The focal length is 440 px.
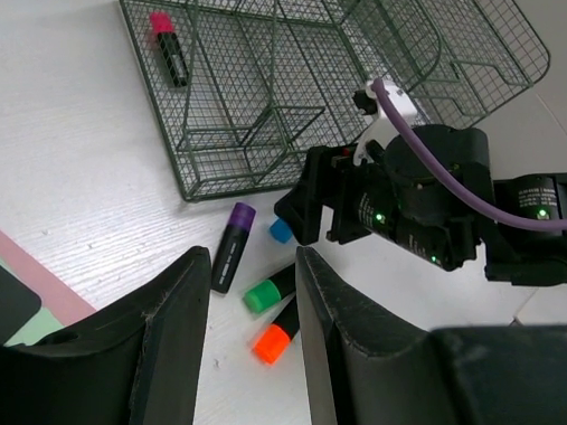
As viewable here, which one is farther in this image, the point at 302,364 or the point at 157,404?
the point at 302,364

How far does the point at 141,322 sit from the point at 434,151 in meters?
0.27

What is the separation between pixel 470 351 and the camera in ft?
0.11

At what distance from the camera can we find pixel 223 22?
2.092ft

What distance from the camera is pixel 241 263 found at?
47.6 cm

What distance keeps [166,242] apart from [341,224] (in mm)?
177

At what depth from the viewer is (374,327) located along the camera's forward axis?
79 mm

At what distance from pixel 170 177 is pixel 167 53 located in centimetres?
16.7

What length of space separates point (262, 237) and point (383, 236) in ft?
0.52

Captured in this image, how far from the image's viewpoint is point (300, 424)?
43.1cm

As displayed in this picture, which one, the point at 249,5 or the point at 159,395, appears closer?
the point at 159,395

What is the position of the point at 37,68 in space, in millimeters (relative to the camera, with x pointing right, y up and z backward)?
(-264, 154, -454)

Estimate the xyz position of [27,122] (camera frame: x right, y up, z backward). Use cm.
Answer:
(-25.5, 9.0, -42.3)

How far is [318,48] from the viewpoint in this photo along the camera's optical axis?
0.73 metres

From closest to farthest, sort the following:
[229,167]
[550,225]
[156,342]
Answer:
1. [156,342]
2. [550,225]
3. [229,167]

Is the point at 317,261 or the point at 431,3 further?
the point at 431,3

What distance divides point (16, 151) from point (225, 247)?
222mm

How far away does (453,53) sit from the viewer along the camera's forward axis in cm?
77.5

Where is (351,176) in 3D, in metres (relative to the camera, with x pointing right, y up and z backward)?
(0.061, 0.033, -0.398)

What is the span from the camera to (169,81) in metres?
0.54

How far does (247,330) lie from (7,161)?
0.925ft

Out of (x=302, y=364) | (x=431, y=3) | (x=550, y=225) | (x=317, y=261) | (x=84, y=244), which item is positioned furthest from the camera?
(x=431, y=3)

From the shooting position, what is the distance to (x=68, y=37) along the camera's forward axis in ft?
1.61
